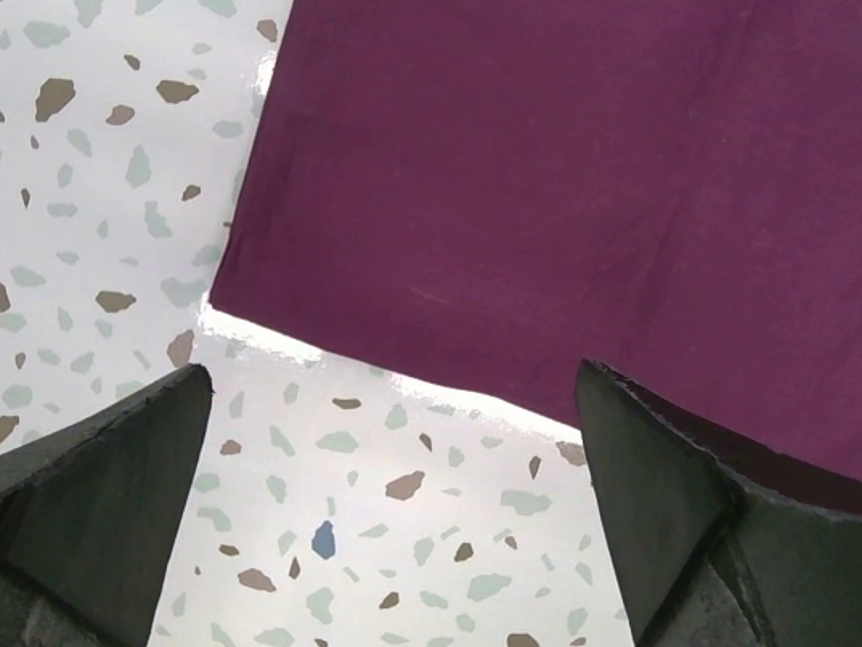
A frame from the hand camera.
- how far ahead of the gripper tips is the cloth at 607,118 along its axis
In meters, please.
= 0.165
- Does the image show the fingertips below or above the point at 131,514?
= above
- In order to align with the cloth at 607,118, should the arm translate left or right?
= right
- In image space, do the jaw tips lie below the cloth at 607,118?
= yes
